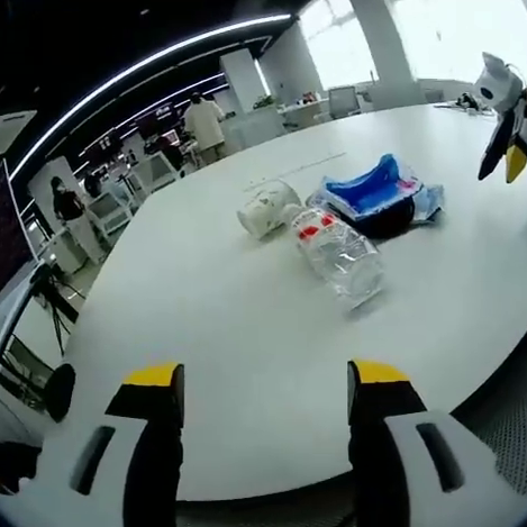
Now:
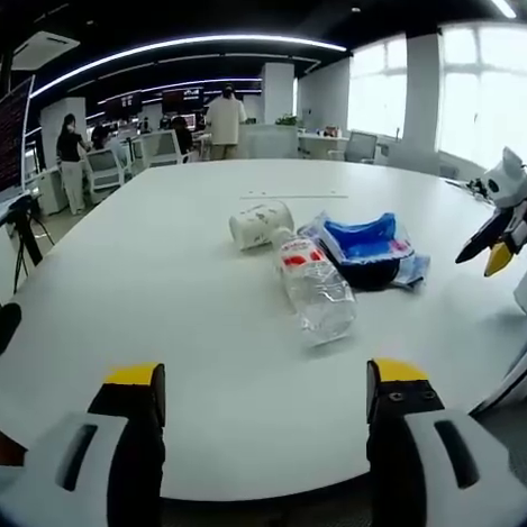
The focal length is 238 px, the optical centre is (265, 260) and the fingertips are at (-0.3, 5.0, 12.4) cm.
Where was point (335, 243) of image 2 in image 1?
[343, 201]
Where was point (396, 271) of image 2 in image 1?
[412, 209]
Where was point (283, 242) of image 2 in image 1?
[293, 218]
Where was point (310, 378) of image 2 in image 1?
[356, 343]
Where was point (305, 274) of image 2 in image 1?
[321, 242]
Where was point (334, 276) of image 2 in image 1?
[351, 235]
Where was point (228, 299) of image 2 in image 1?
[259, 290]
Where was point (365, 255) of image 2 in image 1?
[376, 204]
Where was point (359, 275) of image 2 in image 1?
[376, 226]
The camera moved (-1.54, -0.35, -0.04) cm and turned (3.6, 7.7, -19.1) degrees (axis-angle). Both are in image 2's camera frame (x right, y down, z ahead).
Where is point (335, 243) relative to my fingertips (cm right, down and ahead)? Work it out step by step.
Match in image 1: (343, 201)
Lens distortion: too large to triangulate
Depth by eye ≈ 29.4 cm
Right of the camera ≈ 8.9 cm
Down from the camera ≈ -2.2 cm
From the fingertips = (right, down, depth) − fingertips = (8.9, -2.2, 29.4) − (-0.3, 5.0, 12.4) = (9.2, -7.2, 17.0) cm
Between the fingers? no
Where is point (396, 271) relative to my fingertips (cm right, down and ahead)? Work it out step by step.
Match in image 1: (412, 209)
Lens distortion: too large to triangulate
Depth by eye ≈ 29.9 cm
Right of the camera ≈ 18.4 cm
Down from the camera ≈ 1.5 cm
From the fingertips = (right, down, depth) − fingertips = (18.4, 1.5, 29.9) − (-0.3, 5.0, 12.4) = (18.7, -3.5, 17.5) cm
Between the fingers? no
